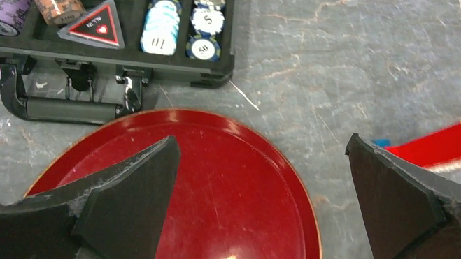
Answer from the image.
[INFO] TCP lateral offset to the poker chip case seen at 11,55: Left 25 cm
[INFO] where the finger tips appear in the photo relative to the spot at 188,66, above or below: Below
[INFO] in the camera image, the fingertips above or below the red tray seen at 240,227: Above
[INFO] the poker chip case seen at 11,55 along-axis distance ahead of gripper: 15 cm
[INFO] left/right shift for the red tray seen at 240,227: Left 3 cm
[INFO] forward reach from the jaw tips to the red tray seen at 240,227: 3 cm
